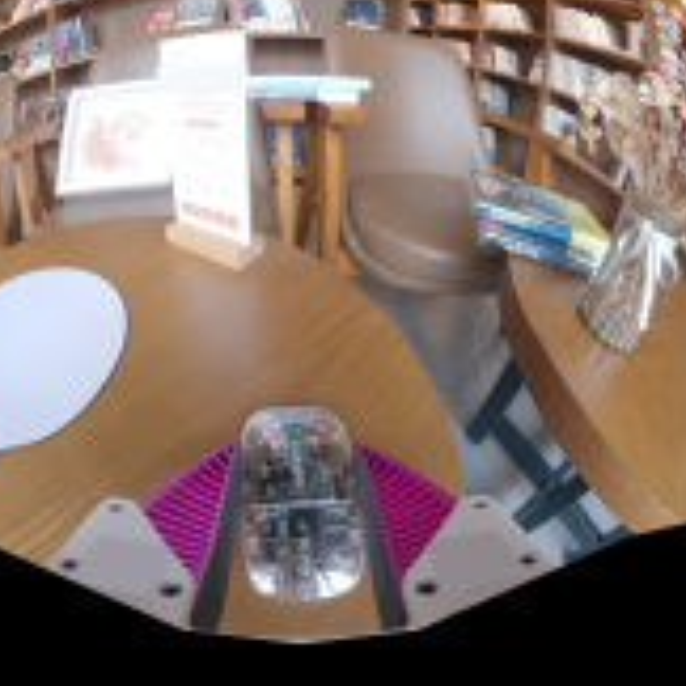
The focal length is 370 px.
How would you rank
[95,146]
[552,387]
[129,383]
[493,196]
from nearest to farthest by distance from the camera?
[129,383] → [552,387] → [493,196] → [95,146]

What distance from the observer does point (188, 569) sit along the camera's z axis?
0.235ft

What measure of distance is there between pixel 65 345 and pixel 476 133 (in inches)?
44.23

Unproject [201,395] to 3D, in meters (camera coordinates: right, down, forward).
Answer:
(-0.094, 0.037, 0.234)

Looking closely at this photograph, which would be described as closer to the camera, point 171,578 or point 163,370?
point 171,578

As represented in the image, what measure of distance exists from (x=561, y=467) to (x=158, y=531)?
2.834 feet

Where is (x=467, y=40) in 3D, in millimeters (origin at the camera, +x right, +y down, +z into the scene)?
(1210, -2576, 2272)

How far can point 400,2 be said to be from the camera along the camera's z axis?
123.1 cm

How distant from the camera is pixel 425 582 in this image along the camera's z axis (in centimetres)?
7.2

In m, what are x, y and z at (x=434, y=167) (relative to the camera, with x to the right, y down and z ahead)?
(0.266, -0.480, 0.931)

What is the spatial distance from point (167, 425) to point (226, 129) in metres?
0.240

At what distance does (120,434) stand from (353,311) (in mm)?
206

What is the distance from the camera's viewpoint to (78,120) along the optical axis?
618 mm

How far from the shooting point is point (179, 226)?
1.168ft

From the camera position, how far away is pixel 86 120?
627 millimetres

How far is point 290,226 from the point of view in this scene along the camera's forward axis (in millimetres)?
749

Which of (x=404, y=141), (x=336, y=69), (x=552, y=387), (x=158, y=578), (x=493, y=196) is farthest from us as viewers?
(x=404, y=141)

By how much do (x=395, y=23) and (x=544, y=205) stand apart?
1.682m

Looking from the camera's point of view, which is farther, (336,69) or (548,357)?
(336,69)

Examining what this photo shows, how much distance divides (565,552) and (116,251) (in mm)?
993

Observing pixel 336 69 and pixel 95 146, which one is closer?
pixel 95 146

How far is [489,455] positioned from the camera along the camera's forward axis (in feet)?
2.710

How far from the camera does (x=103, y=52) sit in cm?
59.0
